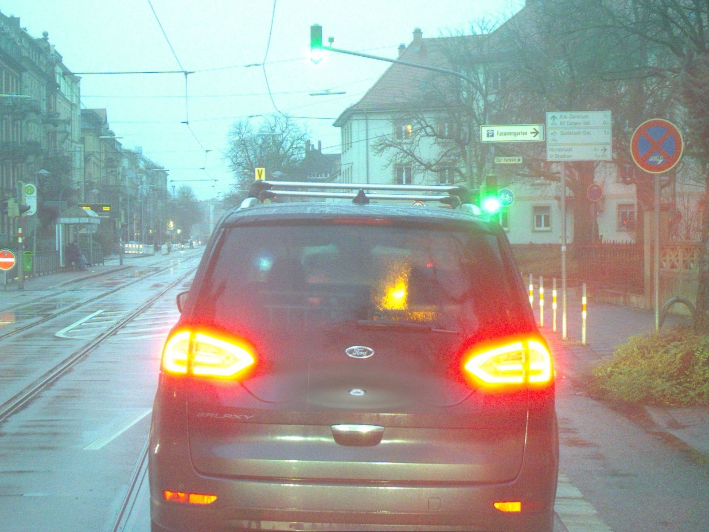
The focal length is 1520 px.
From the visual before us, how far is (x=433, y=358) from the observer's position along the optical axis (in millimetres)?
6139

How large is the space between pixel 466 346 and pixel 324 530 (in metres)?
0.93

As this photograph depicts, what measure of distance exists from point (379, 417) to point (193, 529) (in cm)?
88

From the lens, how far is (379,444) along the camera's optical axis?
6.10m

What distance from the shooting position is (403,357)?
20.3 feet

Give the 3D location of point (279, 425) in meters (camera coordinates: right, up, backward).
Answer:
(-0.30, -0.64, -6.15)

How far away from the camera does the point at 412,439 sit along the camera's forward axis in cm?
611

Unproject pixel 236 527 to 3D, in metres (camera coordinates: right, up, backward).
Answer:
(-0.48, -1.05, -6.12)

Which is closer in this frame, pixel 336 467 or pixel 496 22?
pixel 336 467

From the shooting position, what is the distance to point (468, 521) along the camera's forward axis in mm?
6092

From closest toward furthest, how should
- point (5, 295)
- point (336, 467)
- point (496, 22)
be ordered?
point (336, 467) → point (496, 22) → point (5, 295)

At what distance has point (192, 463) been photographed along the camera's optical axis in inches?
241

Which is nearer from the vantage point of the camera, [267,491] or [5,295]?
[267,491]

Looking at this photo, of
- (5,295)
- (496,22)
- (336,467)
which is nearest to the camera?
(336,467)

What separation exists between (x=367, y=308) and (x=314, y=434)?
0.54 metres

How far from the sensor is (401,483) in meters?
6.12

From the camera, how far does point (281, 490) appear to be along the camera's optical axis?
6.10 m

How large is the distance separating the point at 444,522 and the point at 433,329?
0.77 m

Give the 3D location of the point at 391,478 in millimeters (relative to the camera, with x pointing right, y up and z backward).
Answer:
(148, -842, -6072)

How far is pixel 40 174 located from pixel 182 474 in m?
41.7

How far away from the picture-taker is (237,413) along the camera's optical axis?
6.11 m

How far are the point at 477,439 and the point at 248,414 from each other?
93 cm

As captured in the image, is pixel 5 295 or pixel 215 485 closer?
pixel 215 485
